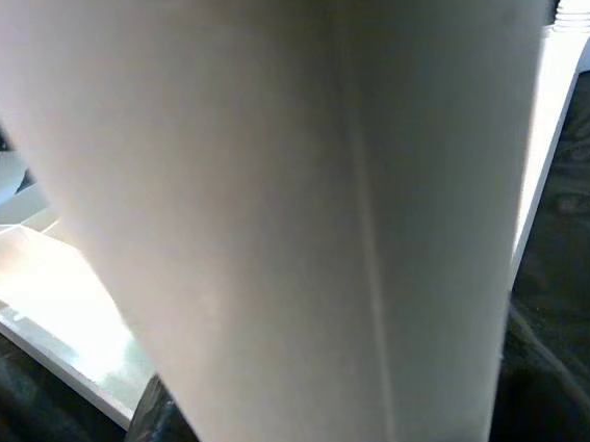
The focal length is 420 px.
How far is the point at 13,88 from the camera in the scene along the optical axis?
0.138 ft

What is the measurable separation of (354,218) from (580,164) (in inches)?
9.17

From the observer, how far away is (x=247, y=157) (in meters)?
0.041

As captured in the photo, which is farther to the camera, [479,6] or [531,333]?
[531,333]

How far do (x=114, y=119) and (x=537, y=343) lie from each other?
0.209 ft

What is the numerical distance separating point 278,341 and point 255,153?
0.025m

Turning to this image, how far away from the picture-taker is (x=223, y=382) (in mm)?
58

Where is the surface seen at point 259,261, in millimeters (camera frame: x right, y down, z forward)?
(-4, 4, 46)

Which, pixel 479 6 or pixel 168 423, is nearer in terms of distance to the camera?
pixel 479 6

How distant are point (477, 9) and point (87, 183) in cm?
4.2

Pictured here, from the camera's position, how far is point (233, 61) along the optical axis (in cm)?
3.7

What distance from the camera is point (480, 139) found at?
4.3 cm

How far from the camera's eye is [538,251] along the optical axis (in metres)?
0.176

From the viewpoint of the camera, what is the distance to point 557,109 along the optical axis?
0.827ft

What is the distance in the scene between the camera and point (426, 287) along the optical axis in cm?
5.0

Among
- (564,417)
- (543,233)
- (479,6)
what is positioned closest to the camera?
(479,6)

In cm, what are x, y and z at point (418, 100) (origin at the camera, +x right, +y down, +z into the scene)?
(1.2, -1.1, 4.0)

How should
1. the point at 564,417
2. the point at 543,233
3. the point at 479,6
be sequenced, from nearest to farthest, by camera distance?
the point at 479,6 → the point at 564,417 → the point at 543,233

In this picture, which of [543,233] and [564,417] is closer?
[564,417]

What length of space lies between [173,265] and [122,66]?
0.022m

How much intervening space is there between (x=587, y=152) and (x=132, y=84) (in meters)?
0.262

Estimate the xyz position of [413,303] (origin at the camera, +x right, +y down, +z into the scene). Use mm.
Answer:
(14, 10, 50)

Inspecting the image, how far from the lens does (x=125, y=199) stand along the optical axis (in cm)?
4.5
